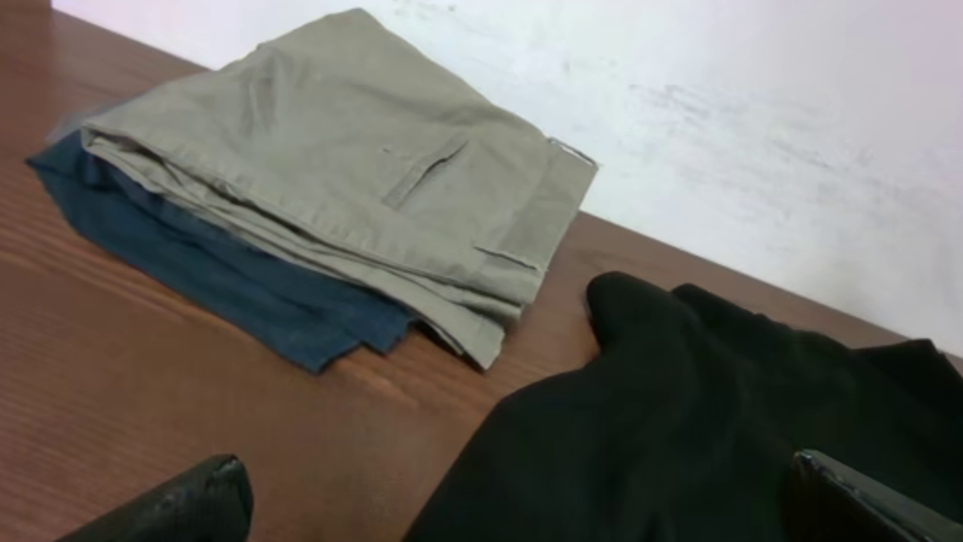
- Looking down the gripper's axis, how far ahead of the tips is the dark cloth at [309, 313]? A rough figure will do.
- Approx. 8 inches
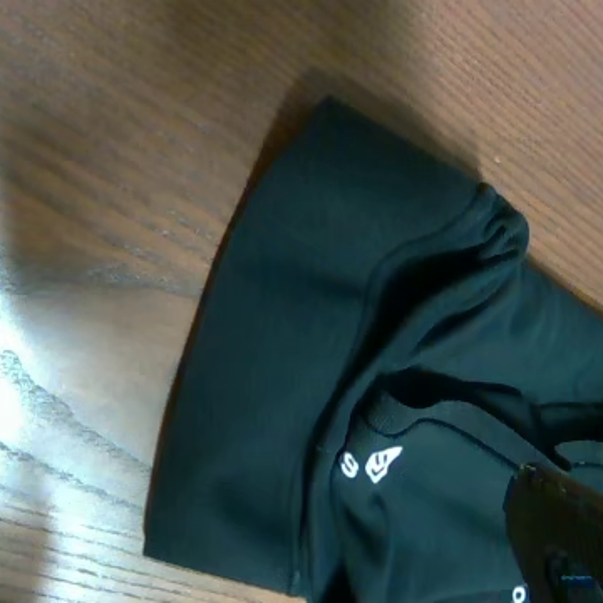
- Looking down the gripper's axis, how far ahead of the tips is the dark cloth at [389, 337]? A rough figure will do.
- Approx. 5 inches
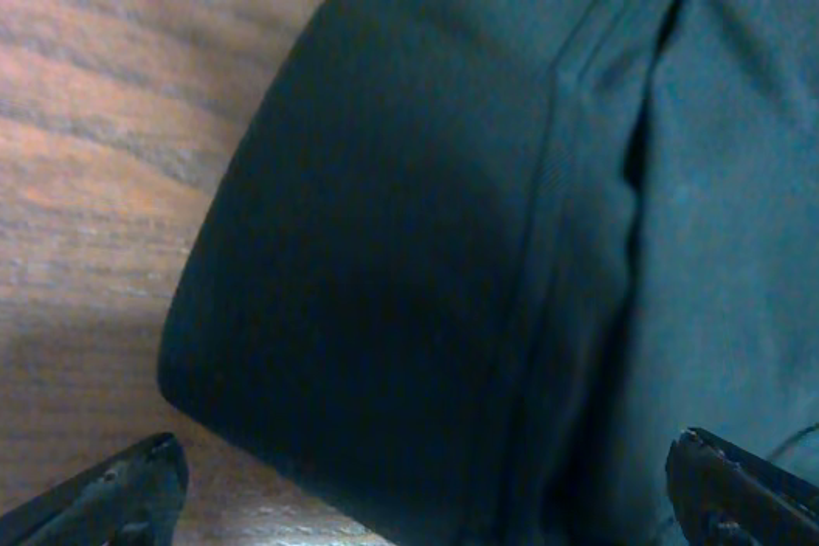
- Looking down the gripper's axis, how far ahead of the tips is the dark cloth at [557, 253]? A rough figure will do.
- Approx. 2 inches
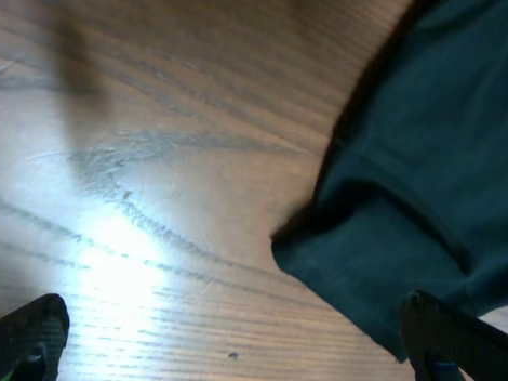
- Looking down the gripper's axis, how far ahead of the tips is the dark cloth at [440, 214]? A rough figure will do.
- Approx. 5 inches
